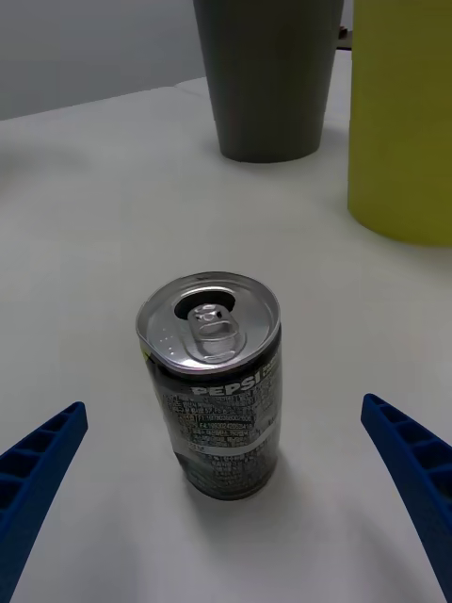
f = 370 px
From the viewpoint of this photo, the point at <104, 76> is 94.7 centimeters away.
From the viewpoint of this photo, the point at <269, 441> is 16.4 centimeters away.
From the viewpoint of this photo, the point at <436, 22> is 23.5 centimeters away.
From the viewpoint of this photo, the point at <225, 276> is 15.2 centimeters away.
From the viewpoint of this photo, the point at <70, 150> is 65.0 centimeters away.
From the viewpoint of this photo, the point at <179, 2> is 95.0 centimeters away.
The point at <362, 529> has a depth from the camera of 16.9 centimeters.
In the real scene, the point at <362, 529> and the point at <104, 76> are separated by 110.5 centimeters, point to point.
